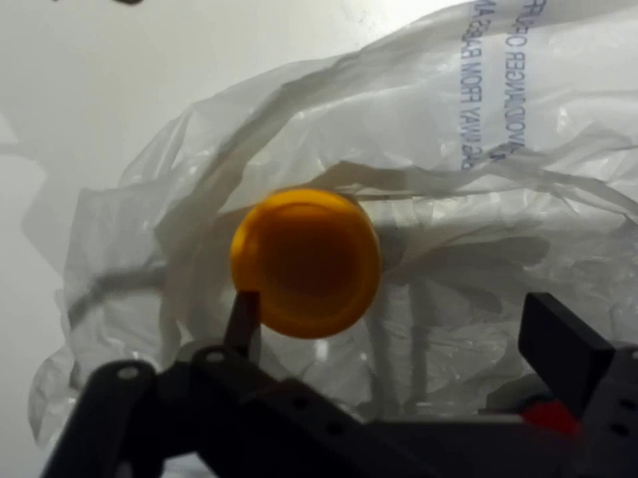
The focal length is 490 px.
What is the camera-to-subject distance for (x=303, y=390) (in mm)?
96

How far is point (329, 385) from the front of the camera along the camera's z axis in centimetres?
21.2

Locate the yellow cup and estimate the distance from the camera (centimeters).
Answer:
(306, 262), 15.8 centimeters

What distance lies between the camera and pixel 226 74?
20.7 cm

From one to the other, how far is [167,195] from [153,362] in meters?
0.053

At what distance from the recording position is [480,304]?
0.195m

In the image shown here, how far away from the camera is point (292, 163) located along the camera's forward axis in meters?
0.146

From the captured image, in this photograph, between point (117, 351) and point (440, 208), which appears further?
point (440, 208)

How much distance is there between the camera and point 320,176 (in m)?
0.147

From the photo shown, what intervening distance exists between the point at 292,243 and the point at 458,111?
63 mm

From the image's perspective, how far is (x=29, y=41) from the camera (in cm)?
22.2

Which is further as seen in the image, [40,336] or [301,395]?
[40,336]

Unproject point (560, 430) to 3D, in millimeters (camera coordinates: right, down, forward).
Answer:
(86, 68, 176)

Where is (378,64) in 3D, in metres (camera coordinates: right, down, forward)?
(0.017, -0.050, 0.139)

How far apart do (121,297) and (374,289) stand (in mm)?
77

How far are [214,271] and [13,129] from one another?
15.0cm

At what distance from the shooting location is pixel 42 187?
23.9 centimetres

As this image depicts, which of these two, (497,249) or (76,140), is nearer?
(497,249)
